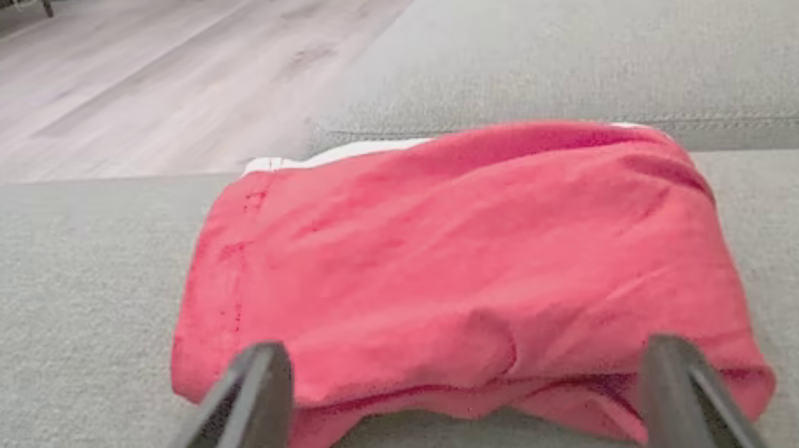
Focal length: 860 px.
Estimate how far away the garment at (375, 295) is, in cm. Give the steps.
Actual size ≈ 16.1 cm
Edge pixels: (181, 310), (735, 270)
Apparent size = √((735 - 181)² + (310 - 270)²) = 555 px
Distance from the camera = focal length · actual size / apparent size = 860 · 16.1 / 555 = 24.9 cm
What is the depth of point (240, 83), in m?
1.957
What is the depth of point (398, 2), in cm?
246.3
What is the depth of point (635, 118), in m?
0.599
